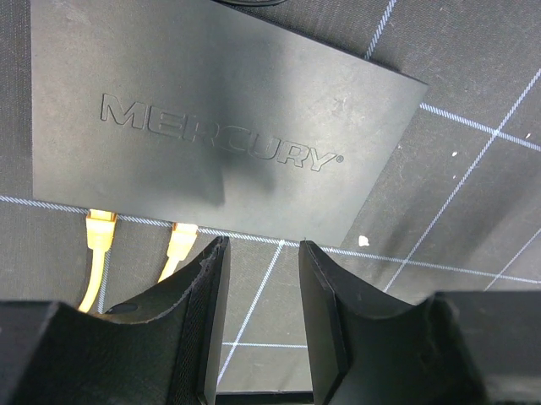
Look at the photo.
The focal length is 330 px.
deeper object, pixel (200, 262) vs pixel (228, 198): Pixel (228, 198).
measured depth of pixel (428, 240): 246mm.
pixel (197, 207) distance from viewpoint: 162mm.
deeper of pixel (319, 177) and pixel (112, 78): Pixel (319, 177).
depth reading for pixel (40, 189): 143mm.
